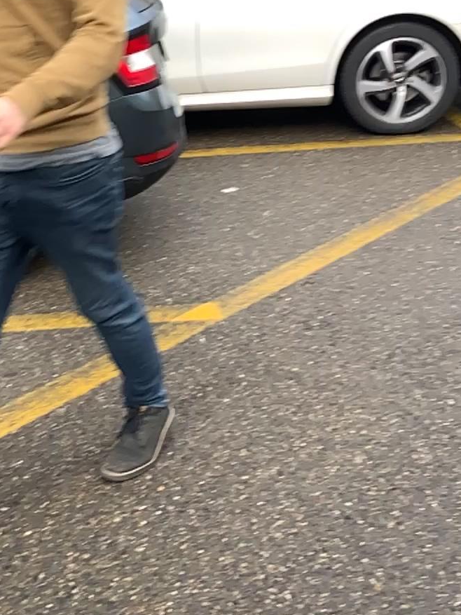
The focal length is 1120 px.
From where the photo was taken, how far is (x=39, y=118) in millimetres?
2378

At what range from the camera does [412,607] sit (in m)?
2.58

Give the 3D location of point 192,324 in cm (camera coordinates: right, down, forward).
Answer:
(-14, 6, 403)

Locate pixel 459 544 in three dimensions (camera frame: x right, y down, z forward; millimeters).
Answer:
(542, 558, 2798)

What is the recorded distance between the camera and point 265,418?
3388 millimetres

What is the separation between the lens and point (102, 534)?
2.83 m

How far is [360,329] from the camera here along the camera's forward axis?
3.97 metres

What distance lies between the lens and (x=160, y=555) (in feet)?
9.03

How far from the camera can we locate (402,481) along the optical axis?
3058 millimetres

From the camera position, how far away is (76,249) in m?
2.67

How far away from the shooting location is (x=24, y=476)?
10.0 ft
